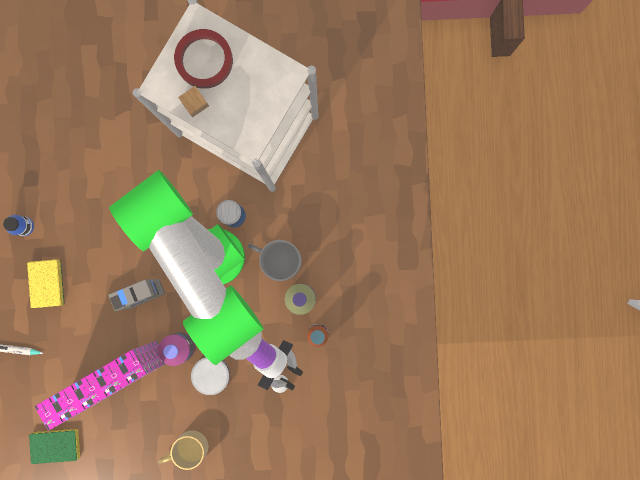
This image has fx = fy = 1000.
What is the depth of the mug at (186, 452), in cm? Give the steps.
Physical span ≈ 8.7 cm
Edge pixels: (176, 465), (202, 435)
Apparent span = √((202 - 176)² + (465 - 435)²) = 40 px
Distance from the camera = focal length × physical span / apparent span = 1000 × 8.7 / 40 = 217.5 cm
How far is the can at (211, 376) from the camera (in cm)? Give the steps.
Physical span ≈ 8.5 cm
Edge pixels: (191, 376), (229, 376)
Apparent span = 229 - 191 = 38 px
Distance from the camera = focal length × physical span / apparent span = 1000 × 8.5 / 38 = 223.7 cm
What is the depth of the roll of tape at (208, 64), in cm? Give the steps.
Physical span ≈ 10.4 cm
Edge pixels: (186, 35), (221, 82)
Apparent span = √((221 - 186)² + (82 - 35)²) = 59 px
Distance from the camera = focal length × physical span / apparent span = 1000 × 10.4 / 59 = 176.3 cm
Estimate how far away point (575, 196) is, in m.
2.99
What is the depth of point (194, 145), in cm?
228.4
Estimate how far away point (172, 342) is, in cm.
214.9
